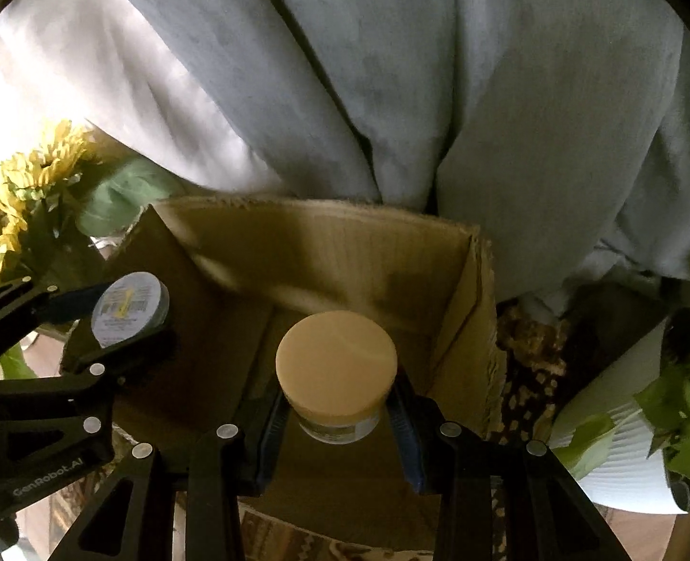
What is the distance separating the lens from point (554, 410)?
20.5 cm

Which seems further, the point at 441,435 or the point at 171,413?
the point at 171,413

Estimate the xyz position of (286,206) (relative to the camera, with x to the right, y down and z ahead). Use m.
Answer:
(-0.033, -0.042, 0.162)

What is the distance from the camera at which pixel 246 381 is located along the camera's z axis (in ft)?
0.800

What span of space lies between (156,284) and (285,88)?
119 millimetres

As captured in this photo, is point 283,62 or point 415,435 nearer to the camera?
point 415,435

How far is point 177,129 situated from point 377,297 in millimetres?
224

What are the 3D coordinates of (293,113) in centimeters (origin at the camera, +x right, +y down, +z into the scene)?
(-2.7, -8.9, 13.6)

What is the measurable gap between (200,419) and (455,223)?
25.8 cm

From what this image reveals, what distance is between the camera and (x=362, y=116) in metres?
0.148

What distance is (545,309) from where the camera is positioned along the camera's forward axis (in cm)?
23.5

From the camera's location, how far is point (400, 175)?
6.96 inches

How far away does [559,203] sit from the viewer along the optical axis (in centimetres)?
10.8

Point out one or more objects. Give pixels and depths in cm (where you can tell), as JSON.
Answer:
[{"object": "white ribbed pot", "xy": [620, 429]}, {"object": "cream lid", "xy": [336, 369], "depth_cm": 9.1}, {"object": "tin", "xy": [130, 308], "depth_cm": 12.1}, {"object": "box", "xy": [333, 247], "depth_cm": 17.8}]

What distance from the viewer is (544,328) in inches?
9.03

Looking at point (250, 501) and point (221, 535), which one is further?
point (250, 501)

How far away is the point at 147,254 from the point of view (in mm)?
188

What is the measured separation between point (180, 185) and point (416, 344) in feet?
0.822
